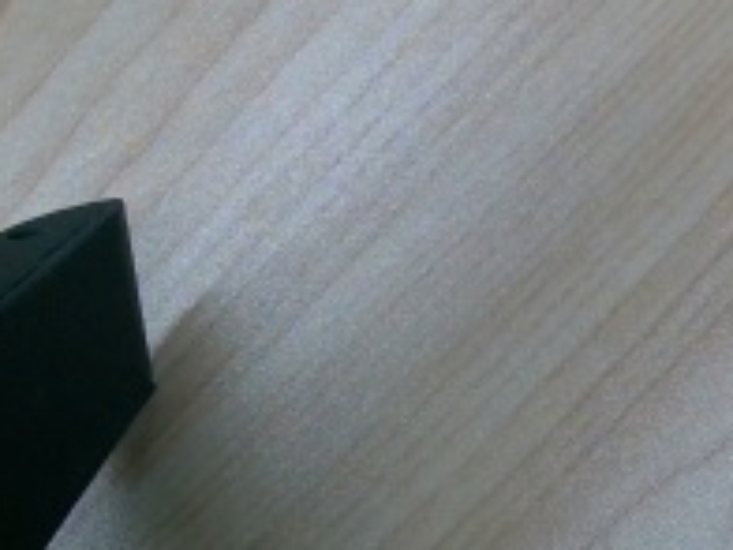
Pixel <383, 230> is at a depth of 10.4 centimetres.
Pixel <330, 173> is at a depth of 10.8 centimetres.
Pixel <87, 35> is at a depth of 12.0 centimetres.
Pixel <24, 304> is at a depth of 7.0 centimetres.
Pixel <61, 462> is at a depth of 7.5 centimetres.
